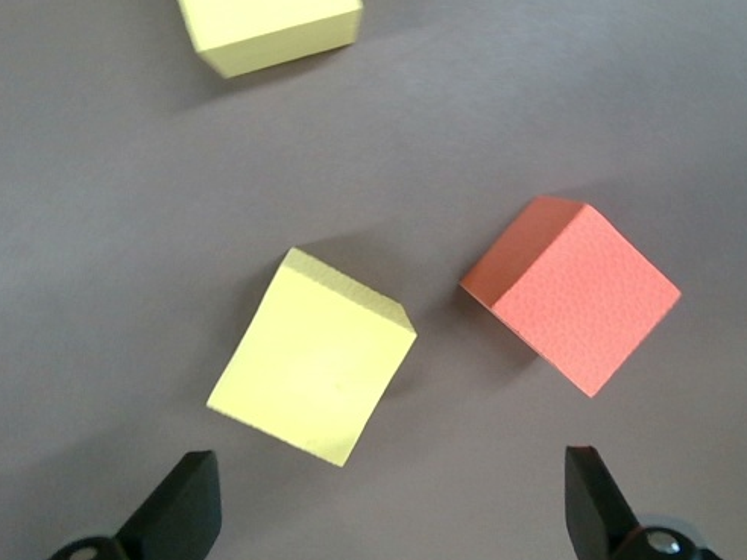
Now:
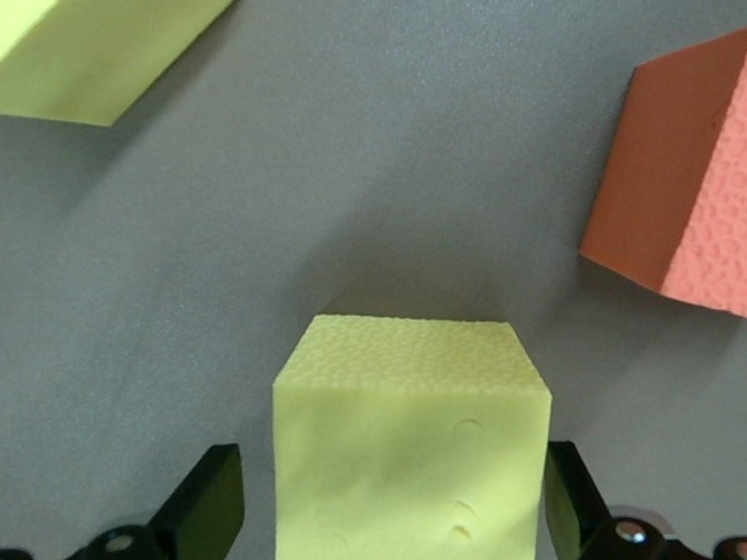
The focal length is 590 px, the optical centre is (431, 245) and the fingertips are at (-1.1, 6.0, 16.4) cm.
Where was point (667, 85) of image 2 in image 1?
[541, 212]
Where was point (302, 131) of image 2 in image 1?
[338, 138]
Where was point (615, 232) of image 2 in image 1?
[482, 277]
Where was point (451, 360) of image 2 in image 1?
[369, 301]
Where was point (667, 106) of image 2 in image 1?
[536, 223]
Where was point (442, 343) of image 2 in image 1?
[364, 293]
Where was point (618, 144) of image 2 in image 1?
[506, 233]
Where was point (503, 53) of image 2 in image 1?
[469, 153]
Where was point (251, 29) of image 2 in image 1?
[339, 68]
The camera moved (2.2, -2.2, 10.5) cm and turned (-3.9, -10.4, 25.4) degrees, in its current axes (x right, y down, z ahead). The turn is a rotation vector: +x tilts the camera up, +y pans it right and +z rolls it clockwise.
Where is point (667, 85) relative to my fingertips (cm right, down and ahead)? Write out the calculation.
Match in image 1: (541, 212)
Lens distortion: small
Corrected for the turn = (541, 212) rotated by (3.9, 10.4, -25.4) degrees = (619, 99)
Parallax in x = 619 − 667 = -48 px
Pixels from centre = 619 − 431 = 188 px
Depth = (focal length × move right − pixels from centre × move ahead) / parallax = (590 × 2.2 − 188 × 10.5) / (-48) = (1298 − 1974) / (-48) = -676 / (-48) = 14.1 cm
Right of the camera = (x − centre x) × depth / focal length = (667 − 431) × 14.1 / 590 = 5.6 cm
Down from the camera = (y − centre y) × depth / focal length = (85 − 245) × 14.1 / 590 = -3.8 cm
From the fingertips = (right, down, depth) − fingertips = (5.6, -3.8, 14.1) − (-1.1, 6.0, 16.4) = (6.7, -9.8, -2.3) cm
If I closed now, would that point be between the fingertips? no
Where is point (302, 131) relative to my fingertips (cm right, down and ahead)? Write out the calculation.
Match in image 1: (338, 138)
Lens distortion: small
Corrected for the turn = (338, 138) rotated by (3.9, 10.4, -25.4) degrees = (397, 127)
Parallax in x = 397 − 302 = 95 px
Pixels from centre = 397 − 431 = -34 px
Depth = (focal length × move right − pixels from centre × move ahead) / parallax = (590 × 2.2 − (-34) × 10.5) / 95 = (1298 − (-357)) / 95 = 1655 / 95 = 17.4 cm
Right of the camera = (x − centre x) × depth / focal length = (302 − 431) × 17.4 / 590 = -3.8 cm
Down from the camera = (y − centre y) × depth / focal length = (131 − 245) × 17.4 / 590 = -3.4 cm
From the fingertips = (right, down, depth) − fingertips = (-3.8, -3.4, 17.4) − (-1.1, 6.0, 16.4) = (-2.7, -9.4, 1.0) cm
If I closed now, would that point be between the fingertips? no
